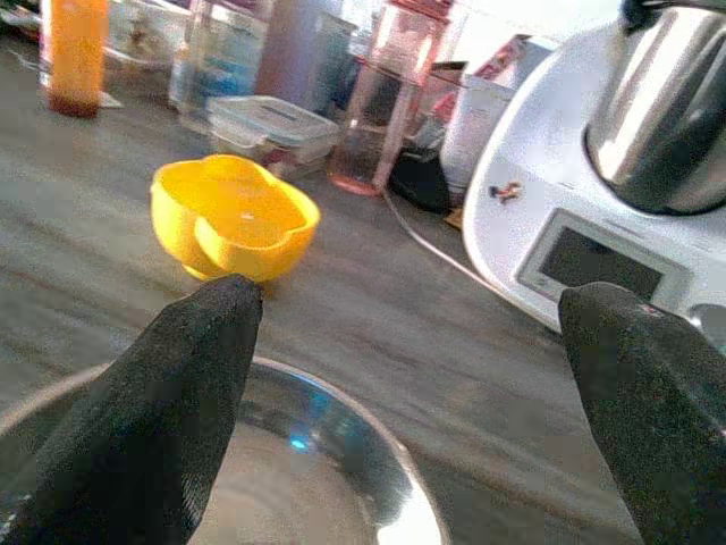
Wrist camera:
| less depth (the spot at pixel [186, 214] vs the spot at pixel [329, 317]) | the spot at pixel [186, 214] |
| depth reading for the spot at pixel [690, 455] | 2.5 inches |
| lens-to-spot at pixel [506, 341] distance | 14.8 inches |
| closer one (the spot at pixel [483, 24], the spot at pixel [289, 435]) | the spot at pixel [289, 435] |
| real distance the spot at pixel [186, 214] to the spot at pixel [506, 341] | 10.4 inches |
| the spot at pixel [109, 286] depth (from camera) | 10.4 inches |
